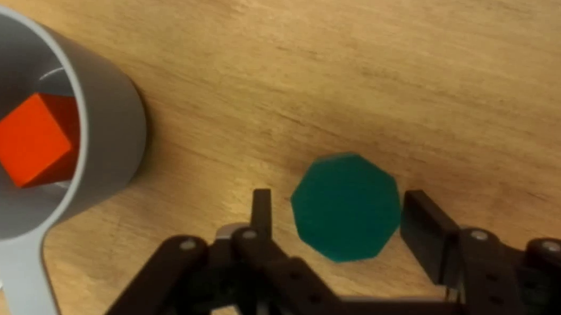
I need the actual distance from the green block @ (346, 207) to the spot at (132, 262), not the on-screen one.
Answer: ~12.0 cm
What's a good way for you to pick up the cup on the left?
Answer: By its handle, keeping it upright
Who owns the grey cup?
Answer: I can't tell from the photo who owns it.
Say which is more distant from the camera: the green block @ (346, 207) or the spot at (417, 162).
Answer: the spot at (417, 162)
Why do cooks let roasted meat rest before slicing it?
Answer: So it keeps more of its juices
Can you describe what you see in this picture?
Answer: A black gripper is over a wooden surface with a green faceted object between its fingers, and a grey cup holding a red-orange block is on the left.
